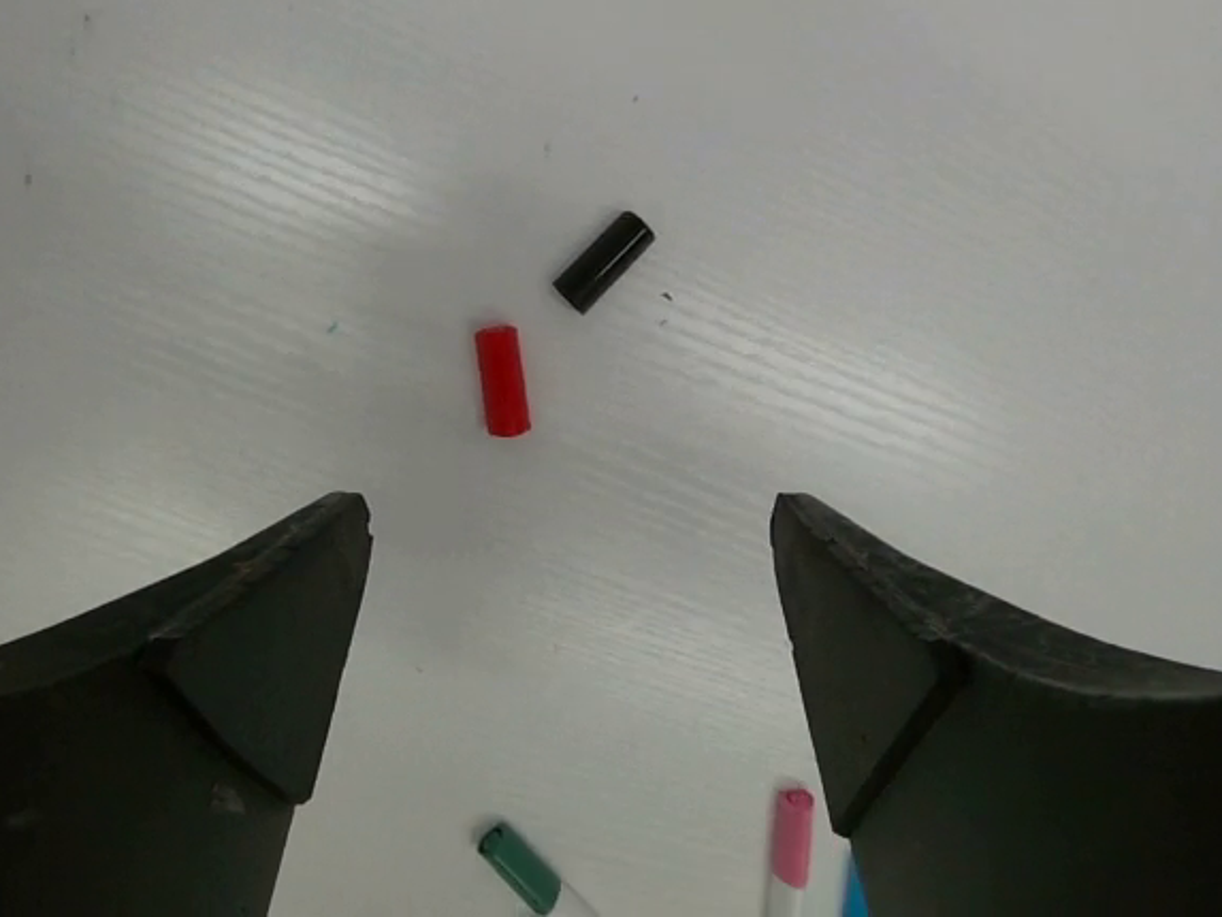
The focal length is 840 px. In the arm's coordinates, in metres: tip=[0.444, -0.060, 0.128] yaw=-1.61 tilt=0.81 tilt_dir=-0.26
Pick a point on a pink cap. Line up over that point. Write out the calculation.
Pink cap: at (792, 847)
Going straight down, the gripper lands at: (509, 439)
Offset right in the picture ≈ 0.095 m
Offset up in the picture ≈ -0.145 m
Picture right, in the arm's axes = (cos(yaw), sin(yaw)) = (cos(-1.61), sin(-1.61)) = (-0.039, -0.999)
Picture up, in the arm's axes = (-sin(yaw), cos(yaw)) = (0.999, -0.039)
Move = offset right × picture right + offset up × picture up = 0.095 × (-0.039, -0.999) + (-0.145) × (0.999, -0.039) = (-0.149, -0.089) m
Target = tip + move = (0.444, -0.060) + (-0.149, -0.089) = (0.295, -0.149) m
Length of the move = √((-0.149)² + (-0.089)²) = 0.174 m
Lined up before moving (within 0.02 m)? 0.174 ≥ 0.02, so no
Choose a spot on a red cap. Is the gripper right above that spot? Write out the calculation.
Red cap: at (497, 342)
Going straight down, the gripper lands at: (509, 439)
Offset right in the picture ≈ -0.003 m
Offset up in the picture ≈ 0.028 m
Picture right, in the arm's axes = (cos(yaw), sin(yaw)) = (cos(-1.61), sin(-1.61)) = (-0.039, -0.999)
Picture up, in the arm's axes = (-sin(yaw), cos(yaw)) = (0.999, -0.039)
Move = offset right × picture right + offset up × picture up = -0.003 × (-0.039, -0.999) + 0.028 × (0.999, -0.039) = (0.028, 0.002) m
Target = tip + move = (0.444, -0.060) + (0.028, 0.002) = (0.472, -0.058) m
Length of the move = √(0.028² + 0.002²) = 0.028 m
Lined up (within 0.02 m)? 0.028 ≥ 0.02, so no
